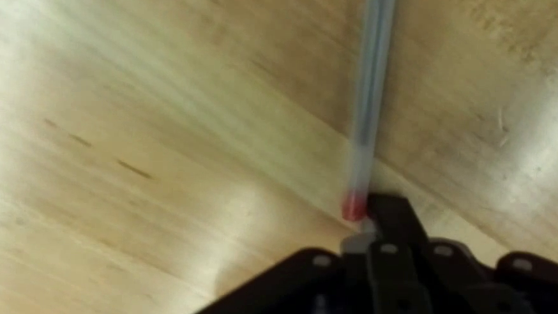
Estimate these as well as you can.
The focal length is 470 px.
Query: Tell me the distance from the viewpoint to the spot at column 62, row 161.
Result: 6.1 in
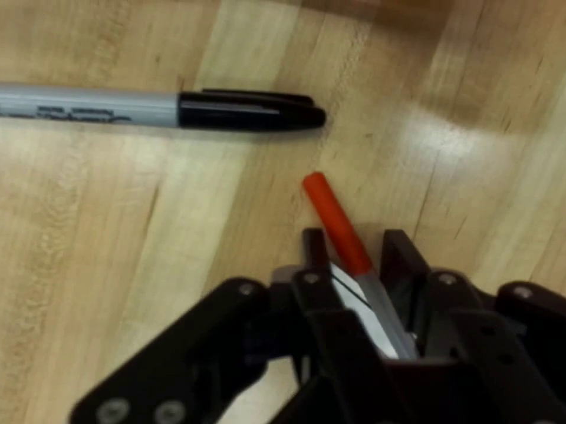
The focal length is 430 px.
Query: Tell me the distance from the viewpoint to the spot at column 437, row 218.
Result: 6.9 in
